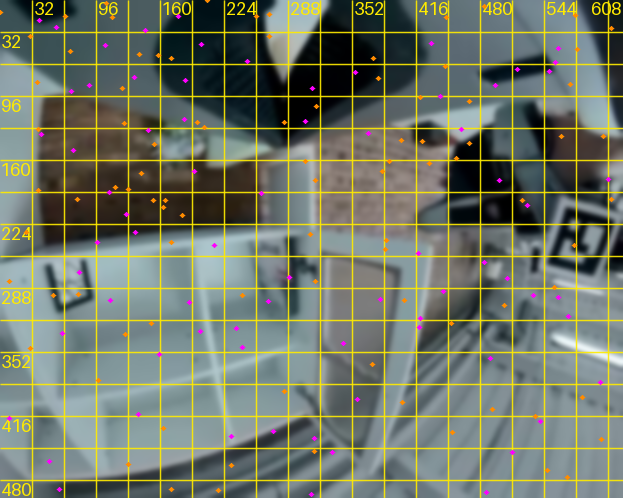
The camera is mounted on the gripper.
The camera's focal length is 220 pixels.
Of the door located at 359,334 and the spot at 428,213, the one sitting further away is the door located at 359,334.
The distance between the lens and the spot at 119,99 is 2.0 inches.
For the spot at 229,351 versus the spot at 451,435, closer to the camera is the spot at 229,351.
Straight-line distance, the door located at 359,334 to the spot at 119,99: 19.9 inches.
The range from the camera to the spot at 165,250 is 21.9 inches.
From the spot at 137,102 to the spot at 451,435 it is 92.7 inches.
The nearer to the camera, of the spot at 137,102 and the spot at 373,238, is the spot at 137,102.
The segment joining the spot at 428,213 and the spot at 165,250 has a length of 25.1 inches.
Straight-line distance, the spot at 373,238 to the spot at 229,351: 17.9 inches.
